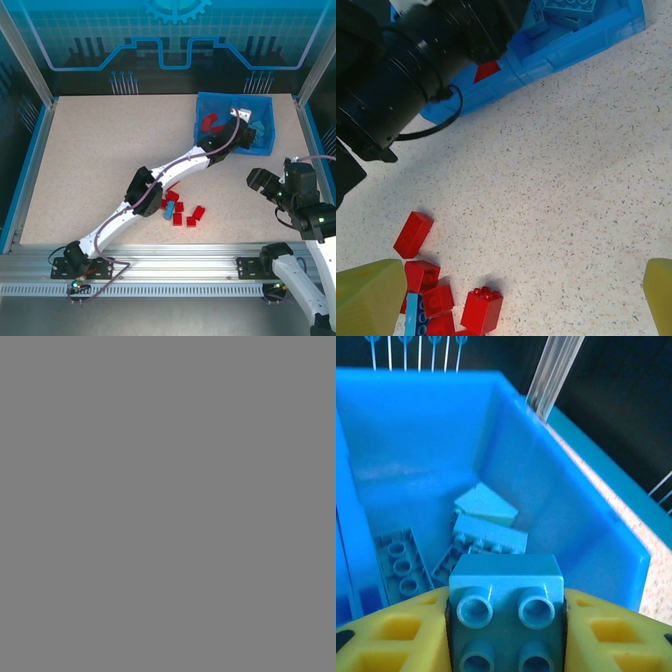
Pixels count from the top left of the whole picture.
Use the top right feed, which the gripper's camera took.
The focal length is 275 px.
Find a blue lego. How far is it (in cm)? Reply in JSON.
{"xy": [414, 316], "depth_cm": 35.3}
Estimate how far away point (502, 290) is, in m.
0.338
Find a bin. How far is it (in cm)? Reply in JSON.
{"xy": [589, 38], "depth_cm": 29.6}
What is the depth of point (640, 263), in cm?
27.3
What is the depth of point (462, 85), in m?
0.444
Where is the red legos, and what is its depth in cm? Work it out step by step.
Position in the image: (435, 287)
Edge pixels: (423, 305), (451, 296)
Span in the image = sqrt((451 - 423)**2 + (305 - 296)**2) = 29 px
Actual span ~ 3.9 cm
Depth = focal length * actual span / span in the image = 275 * 3.9 / 29 = 37.0 cm
